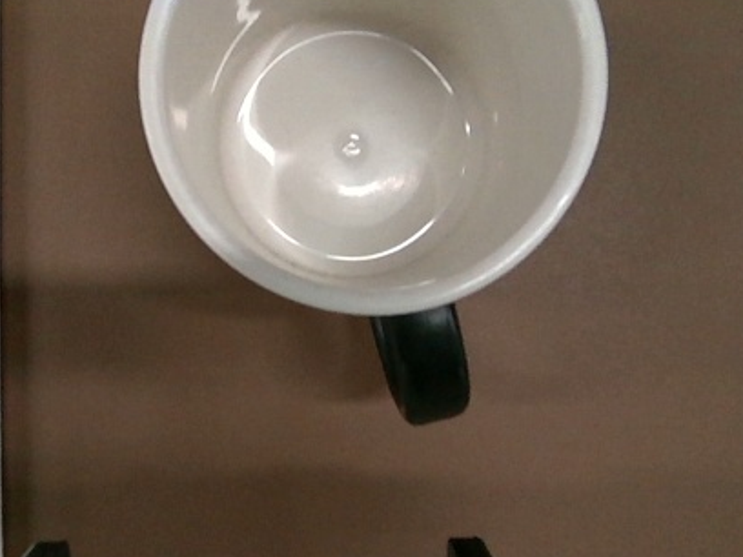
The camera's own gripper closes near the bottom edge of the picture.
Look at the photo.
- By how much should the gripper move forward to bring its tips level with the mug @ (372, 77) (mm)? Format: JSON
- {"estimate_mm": 74}
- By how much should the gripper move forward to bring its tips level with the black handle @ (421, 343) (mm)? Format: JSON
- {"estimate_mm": 17}
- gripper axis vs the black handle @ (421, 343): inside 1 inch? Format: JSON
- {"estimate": false}
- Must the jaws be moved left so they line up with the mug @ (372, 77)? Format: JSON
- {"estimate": false}
